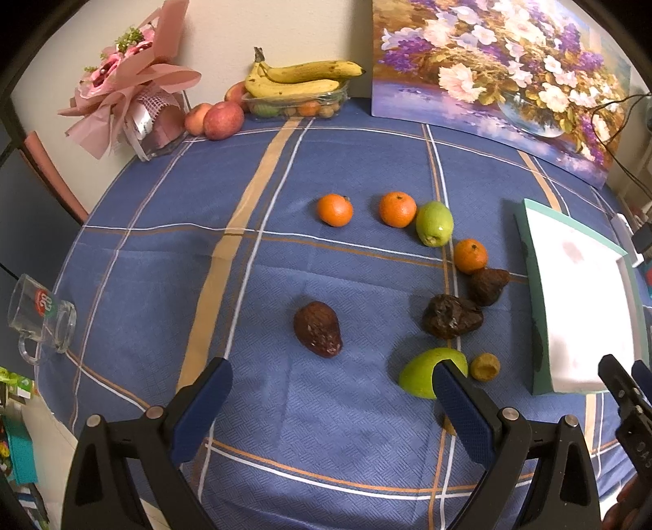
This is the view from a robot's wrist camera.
Measured against the green fruit at (433, 217), does the wrinkly dark fruit at (316, 321) sit left or right in the frame? left
To reach the wrinkly dark fruit at (316, 321) in this image, which way should the orange fruit at (397, 208) go vertically? down
camera frame: the location of the orange fruit at (397, 208) relative to the green fruit at (433, 217), as left/right, up/down, forward/back distances? (in centimetres) Use signs: + is right and down and forward. (-3.1, -1.1, 1.4)
Does the wrinkly dark fruit at (316, 321) exceed the width that fits between gripper fingers opened to 7.1 cm? (Y/N) N.
